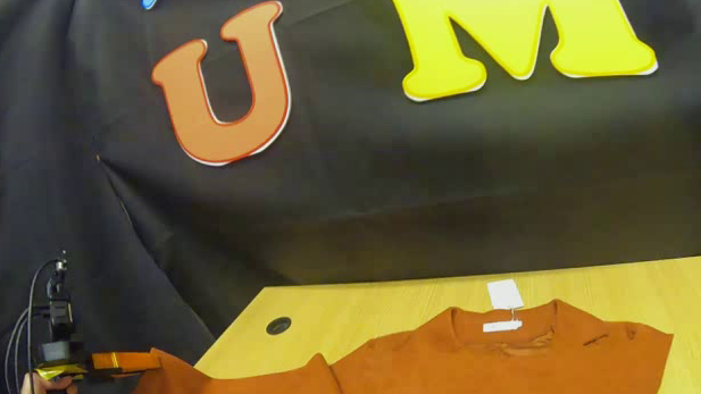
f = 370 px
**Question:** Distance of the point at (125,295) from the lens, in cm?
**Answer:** 72.5 cm

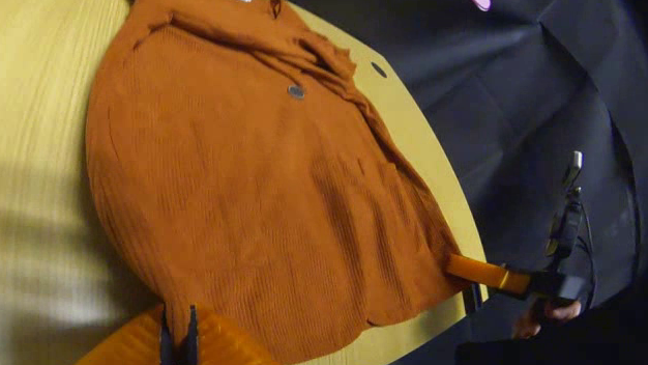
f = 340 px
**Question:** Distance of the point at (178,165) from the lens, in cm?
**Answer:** 20.4 cm

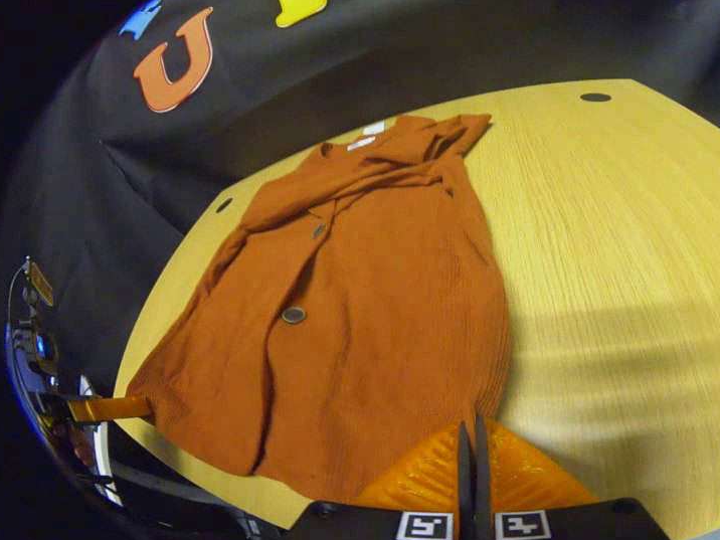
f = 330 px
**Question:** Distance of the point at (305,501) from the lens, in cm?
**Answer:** 16.6 cm

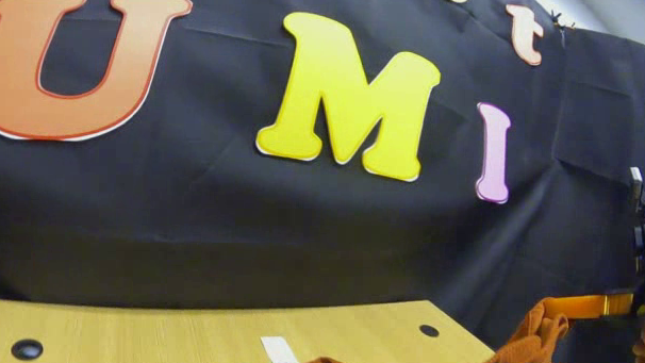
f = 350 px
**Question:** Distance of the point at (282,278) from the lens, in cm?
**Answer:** 61.5 cm

